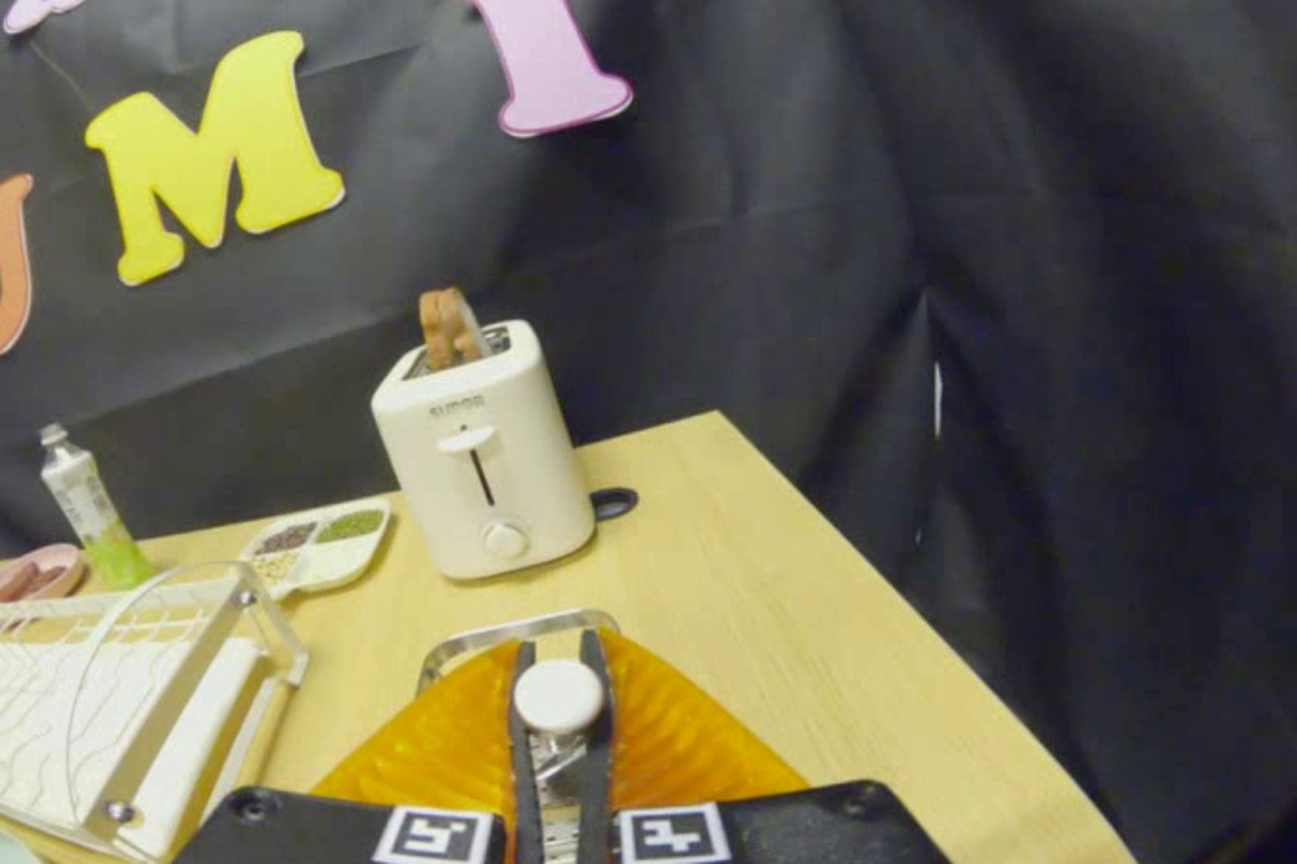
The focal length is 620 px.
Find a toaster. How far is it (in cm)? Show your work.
Location: (474, 433)
Opposite edges: (399, 481), (566, 426)
Span in the image = sqrt((566 - 399)**2 + (481 - 426)**2) = 176 px
Real span ~ 12.2 cm
Distance from the camera = focal length * real span / span in the image = 620 * 12.2 / 176 = 43.0 cm
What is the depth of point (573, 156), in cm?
67.3
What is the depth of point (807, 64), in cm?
63.6
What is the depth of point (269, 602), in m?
0.346
